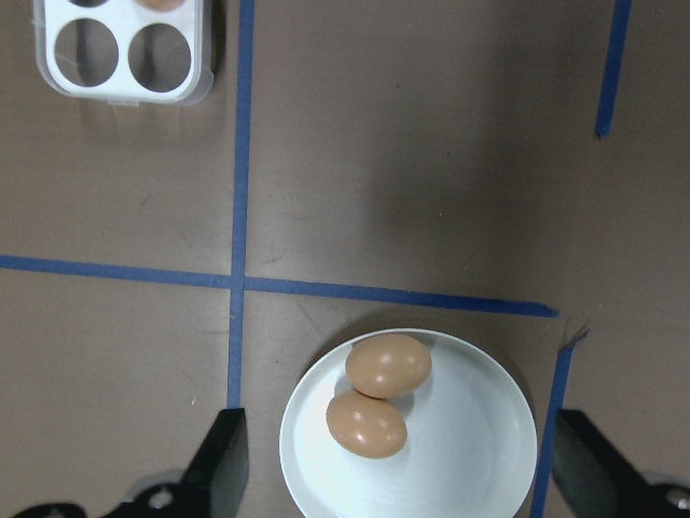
the surface at [567, 352] camera depth ... 0.36 m
the surface at [240, 466] depth estimate ... 0.13 m
the surface at [537, 55] camera range ... 0.32 m
the surface at [37, 185] depth from viewpoint ... 0.36 m
distance between the surface at [37, 185] and the surface at [240, 466] ... 0.31 m
the surface at [114, 86] vs the surface at [175, 417] nearer ... The surface at [114, 86]
range to the surface at [352, 341] ... 0.34 m
